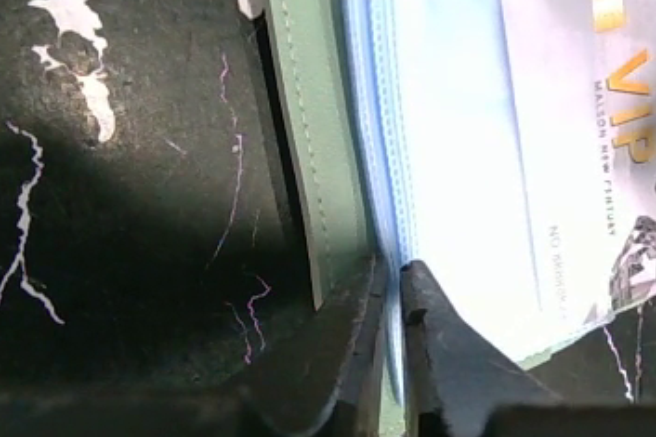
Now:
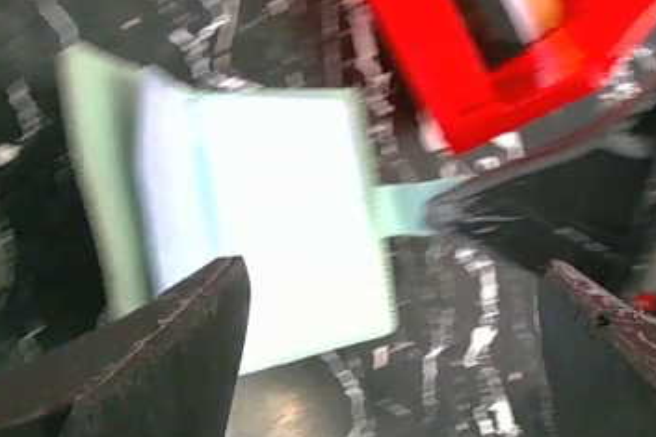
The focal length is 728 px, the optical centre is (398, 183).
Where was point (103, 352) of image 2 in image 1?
on the gripper
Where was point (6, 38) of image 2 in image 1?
out of view
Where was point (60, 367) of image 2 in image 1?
on the gripper
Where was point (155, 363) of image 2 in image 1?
on the gripper
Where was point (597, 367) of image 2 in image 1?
on the gripper
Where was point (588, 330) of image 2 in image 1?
on the gripper
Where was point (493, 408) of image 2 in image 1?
out of view
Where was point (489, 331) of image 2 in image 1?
out of view
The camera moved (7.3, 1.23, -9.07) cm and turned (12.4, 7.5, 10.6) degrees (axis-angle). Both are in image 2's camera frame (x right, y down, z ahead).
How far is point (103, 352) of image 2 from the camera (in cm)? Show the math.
In image 1: it moves with the camera, so can't triangulate
Depth by eye ≈ 9.3 cm
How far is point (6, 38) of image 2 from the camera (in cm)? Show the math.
In image 1: out of view, so can't triangulate
Depth by eye ≈ 22.6 cm
